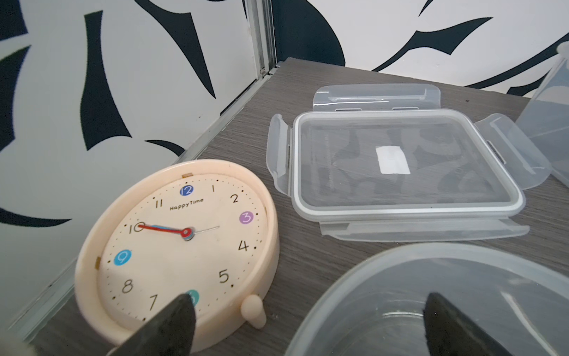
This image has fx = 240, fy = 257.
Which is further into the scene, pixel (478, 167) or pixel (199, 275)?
pixel (478, 167)
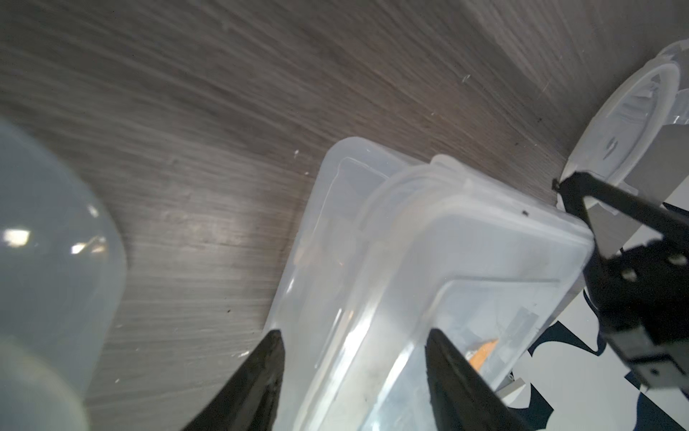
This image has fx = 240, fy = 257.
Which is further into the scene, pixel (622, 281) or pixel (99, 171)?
pixel (622, 281)
